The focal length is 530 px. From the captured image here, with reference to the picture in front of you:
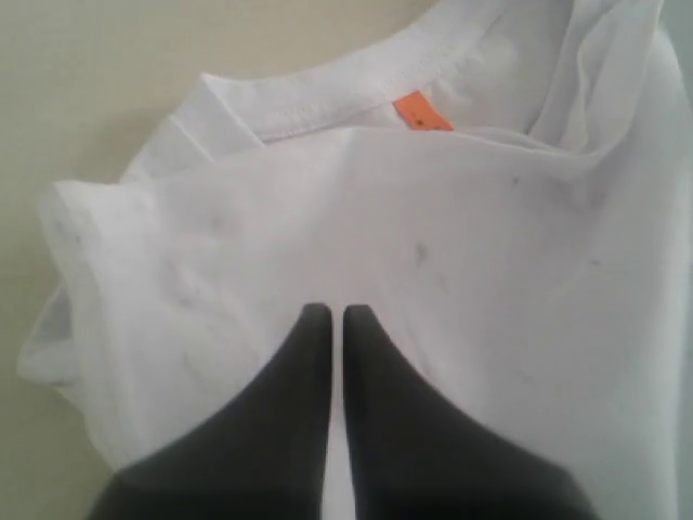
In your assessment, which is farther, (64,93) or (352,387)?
(64,93)

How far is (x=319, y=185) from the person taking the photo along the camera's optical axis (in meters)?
0.21

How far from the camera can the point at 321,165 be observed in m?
0.21

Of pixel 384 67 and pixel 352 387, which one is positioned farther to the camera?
pixel 384 67

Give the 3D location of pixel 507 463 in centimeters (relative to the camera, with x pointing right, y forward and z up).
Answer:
(1.7, 5.8, -2.4)

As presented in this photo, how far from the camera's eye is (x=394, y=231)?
0.698 feet

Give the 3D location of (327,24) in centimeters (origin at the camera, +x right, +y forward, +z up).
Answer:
(-0.8, 23.5, 9.3)

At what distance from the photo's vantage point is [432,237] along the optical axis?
214 mm

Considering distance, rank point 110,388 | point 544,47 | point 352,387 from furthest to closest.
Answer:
1. point 544,47
2. point 110,388
3. point 352,387

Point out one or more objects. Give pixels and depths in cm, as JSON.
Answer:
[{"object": "white T-shirt", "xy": [432, 238], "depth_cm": 21.4}, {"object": "orange tag", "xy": [421, 112], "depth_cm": 22.8}]

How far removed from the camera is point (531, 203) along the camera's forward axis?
0.724ft

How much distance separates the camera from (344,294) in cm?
20.1

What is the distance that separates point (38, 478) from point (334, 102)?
0.562 ft

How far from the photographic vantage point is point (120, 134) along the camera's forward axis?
20.7 cm

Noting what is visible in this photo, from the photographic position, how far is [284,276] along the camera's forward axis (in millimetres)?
198

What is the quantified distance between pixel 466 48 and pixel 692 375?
0.533 ft

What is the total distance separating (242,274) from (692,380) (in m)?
0.18

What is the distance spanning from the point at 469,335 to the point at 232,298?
0.09 meters
